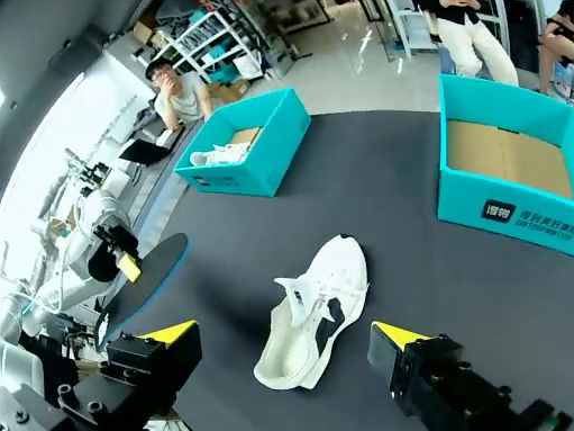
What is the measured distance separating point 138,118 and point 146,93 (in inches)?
22.49

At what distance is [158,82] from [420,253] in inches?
68.80

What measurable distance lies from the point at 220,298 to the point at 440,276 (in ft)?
1.593

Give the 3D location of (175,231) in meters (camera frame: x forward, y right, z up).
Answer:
(0.798, -0.407, -0.051)

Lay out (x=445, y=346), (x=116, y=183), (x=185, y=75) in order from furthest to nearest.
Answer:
(x=116, y=183) → (x=185, y=75) → (x=445, y=346)

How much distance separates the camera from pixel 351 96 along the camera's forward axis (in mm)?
2029

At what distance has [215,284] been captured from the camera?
57.0 cm

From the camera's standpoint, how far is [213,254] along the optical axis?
2.059 feet

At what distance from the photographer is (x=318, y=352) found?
312 mm

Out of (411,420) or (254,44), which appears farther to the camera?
(254,44)

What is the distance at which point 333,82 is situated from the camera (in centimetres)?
229.6

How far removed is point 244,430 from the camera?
33.1 centimetres

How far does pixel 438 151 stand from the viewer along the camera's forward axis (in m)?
0.442

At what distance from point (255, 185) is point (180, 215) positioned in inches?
16.09

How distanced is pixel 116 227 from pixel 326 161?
496 mm

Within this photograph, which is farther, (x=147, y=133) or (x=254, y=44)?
(x=147, y=133)

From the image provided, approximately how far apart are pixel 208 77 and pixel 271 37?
139.3cm

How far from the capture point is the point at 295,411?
0.319 metres

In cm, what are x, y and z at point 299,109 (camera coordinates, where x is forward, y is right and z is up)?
(65.3, 3.6, 31.5)

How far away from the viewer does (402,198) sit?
436 millimetres

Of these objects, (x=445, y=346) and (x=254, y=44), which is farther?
(x=254, y=44)

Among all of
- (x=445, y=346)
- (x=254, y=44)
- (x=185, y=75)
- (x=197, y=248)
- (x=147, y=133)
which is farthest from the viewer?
(x=147, y=133)

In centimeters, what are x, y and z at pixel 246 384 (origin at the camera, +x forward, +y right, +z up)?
(39.0, -8.4, -34.4)
